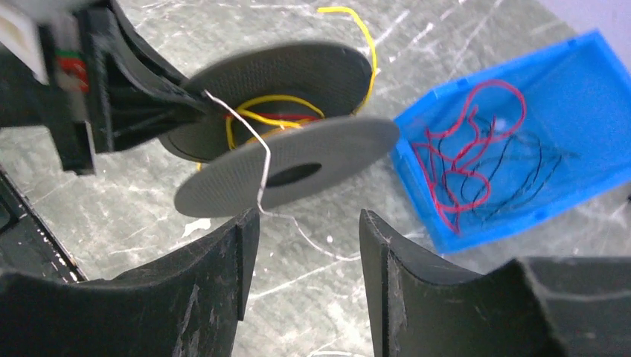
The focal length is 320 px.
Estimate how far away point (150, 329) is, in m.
0.057
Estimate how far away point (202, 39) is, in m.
0.437
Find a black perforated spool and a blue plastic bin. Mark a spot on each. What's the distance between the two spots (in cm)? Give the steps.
Black perforated spool: pixel (321, 70), depth ≈ 25.5 cm
Blue plastic bin: pixel (571, 77), depth ≈ 36.8 cm
Offset in the image plane ≈ 29.0 cm
Depth offset = 36.8 - 25.5 = 11.3 cm
Straight-line distance = √(offset in the image plane² + depth offset²) = √(29.0² + 11.3²) = 31.1 cm
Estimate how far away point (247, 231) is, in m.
0.127
